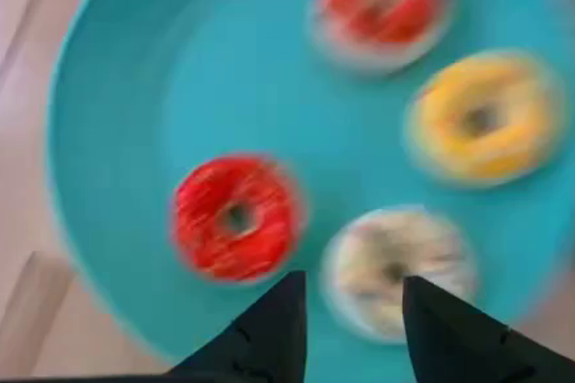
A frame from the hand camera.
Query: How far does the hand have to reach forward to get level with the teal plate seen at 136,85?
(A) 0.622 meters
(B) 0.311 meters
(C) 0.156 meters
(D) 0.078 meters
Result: D
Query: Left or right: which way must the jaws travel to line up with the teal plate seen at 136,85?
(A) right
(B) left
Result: B
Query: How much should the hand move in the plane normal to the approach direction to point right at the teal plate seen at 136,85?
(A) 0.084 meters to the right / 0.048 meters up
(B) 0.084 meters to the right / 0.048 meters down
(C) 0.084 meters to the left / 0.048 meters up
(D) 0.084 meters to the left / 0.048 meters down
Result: C
